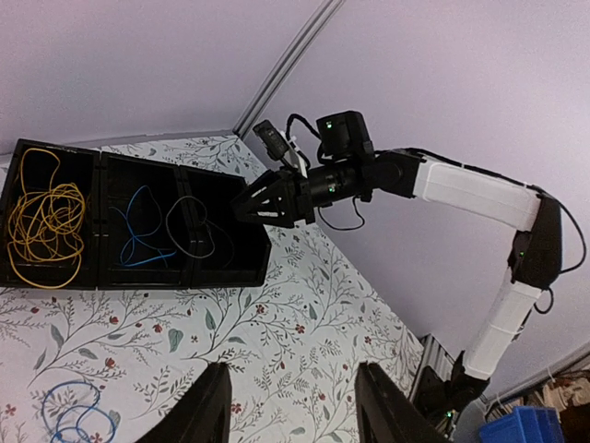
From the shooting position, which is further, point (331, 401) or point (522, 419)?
point (522, 419)

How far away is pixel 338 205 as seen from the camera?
761 mm

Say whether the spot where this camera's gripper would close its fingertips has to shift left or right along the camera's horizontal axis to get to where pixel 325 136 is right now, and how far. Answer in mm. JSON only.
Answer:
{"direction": "right", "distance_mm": 48}

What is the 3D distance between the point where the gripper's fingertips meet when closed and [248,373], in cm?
32.9

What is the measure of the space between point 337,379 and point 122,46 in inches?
24.62

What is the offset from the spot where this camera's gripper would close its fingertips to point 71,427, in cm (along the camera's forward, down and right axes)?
(11.4, 15.5, -21.7)

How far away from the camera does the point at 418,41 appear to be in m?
0.56

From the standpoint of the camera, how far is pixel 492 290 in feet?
1.99

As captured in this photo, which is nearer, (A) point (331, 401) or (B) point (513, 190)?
(B) point (513, 190)

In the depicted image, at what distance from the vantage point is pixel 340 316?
1.848 feet

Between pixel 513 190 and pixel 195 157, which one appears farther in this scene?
pixel 195 157

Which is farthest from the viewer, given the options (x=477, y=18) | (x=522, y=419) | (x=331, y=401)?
(x=522, y=419)

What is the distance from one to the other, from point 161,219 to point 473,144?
23.79 inches

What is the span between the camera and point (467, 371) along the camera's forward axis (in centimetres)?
42.8

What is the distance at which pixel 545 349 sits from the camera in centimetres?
55.0

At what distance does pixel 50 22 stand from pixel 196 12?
9.66 inches

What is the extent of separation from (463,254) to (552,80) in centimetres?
42.8

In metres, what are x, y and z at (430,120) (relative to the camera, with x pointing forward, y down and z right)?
(0.600, -0.205, 0.293)

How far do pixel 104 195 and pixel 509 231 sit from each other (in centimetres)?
72.9

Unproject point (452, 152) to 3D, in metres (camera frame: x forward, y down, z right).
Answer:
(0.594, -0.136, 0.336)

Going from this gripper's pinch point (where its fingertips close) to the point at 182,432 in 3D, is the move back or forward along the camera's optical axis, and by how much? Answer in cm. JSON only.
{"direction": "back", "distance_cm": 3.8}

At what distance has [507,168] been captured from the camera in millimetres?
538

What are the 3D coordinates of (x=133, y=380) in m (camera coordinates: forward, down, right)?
(0.284, 0.179, -0.175)

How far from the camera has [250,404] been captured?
0.35 m

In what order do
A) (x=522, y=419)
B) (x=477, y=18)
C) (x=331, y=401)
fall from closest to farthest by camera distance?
1. (x=331, y=401)
2. (x=477, y=18)
3. (x=522, y=419)

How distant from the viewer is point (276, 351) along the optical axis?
16.89 inches

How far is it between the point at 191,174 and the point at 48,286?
25.7 cm
